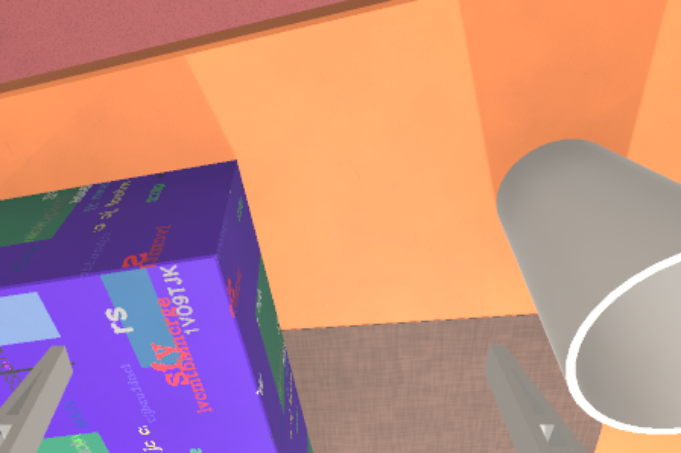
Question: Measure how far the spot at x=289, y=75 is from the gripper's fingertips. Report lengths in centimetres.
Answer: approximately 13.1cm

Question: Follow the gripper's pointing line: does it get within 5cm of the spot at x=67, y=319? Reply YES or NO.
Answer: NO

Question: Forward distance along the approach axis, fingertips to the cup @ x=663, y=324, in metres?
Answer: approximately 0.063m

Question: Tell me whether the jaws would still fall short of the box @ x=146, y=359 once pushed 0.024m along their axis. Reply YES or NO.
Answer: YES

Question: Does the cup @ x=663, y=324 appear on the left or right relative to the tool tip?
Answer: right

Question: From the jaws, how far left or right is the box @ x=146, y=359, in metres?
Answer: left 0.052m

